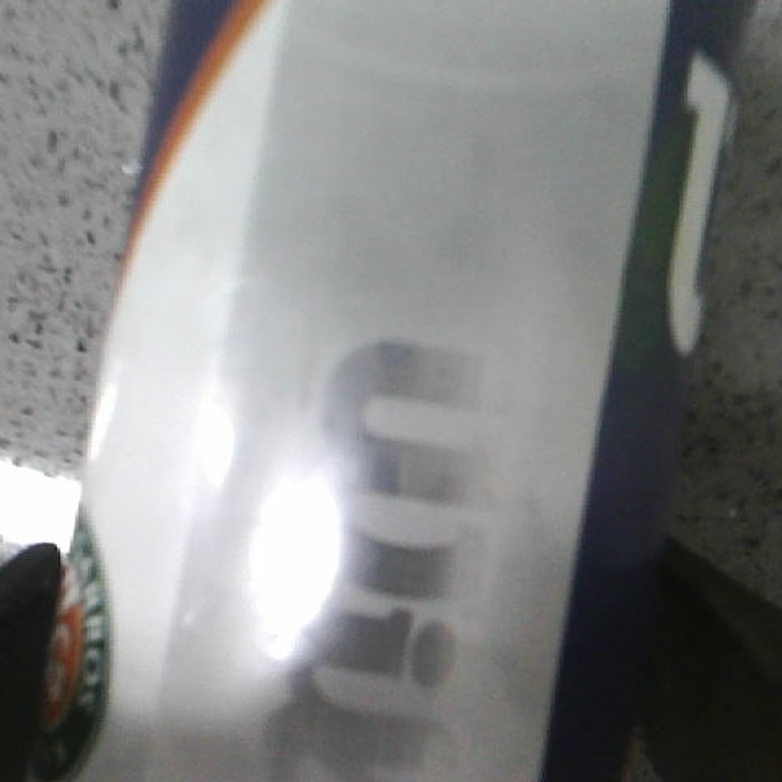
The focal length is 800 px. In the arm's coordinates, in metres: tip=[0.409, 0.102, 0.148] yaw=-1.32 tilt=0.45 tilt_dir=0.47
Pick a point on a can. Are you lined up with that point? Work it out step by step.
Can: pixel (396, 409)
Where the gripper would land: (346, 592)
Gap right in the image ≈ 0.010 m
Gap up in the image ≈ 0.025 m
Image right, in the arm's axes = (cos(yaw), sin(yaw)) = (cos(-1.32), sin(-1.32)) = (0.248, -0.969)
Image up, in the arm's axes = (-sin(yaw), cos(yaw)) = (0.969, 0.248)
Move = gap right × image right + gap up × image up = 0.010 × (0.248, -0.969) + 0.025 × (0.969, 0.248) = (0.027, -0.003) m
New position = tip + move = (0.409, 0.102) + (0.027, -0.003) = (0.436, 0.099) m
Distance to move = √(0.027² + (-0.003)²) = 0.027 m
Lined up (within 0.02 m)? 0.027 ≥ 0.02, so no
